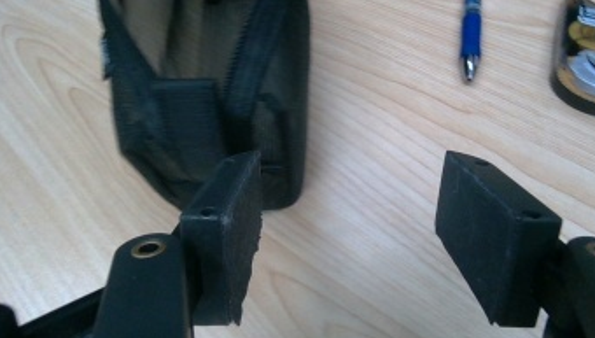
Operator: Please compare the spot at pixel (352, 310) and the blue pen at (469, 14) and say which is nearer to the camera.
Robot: The spot at pixel (352, 310).
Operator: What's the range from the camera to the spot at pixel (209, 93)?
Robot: 11 cm.
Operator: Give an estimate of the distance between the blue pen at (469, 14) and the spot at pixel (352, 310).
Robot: 19 cm.
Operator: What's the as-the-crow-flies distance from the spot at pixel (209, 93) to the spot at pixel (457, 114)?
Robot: 14 cm.
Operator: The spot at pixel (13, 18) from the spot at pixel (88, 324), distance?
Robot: 34 cm.
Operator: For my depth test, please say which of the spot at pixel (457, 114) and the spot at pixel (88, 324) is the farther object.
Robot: The spot at pixel (457, 114).
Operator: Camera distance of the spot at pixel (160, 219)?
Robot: 18 cm.
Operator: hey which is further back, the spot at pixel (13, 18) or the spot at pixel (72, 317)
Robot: The spot at pixel (13, 18).
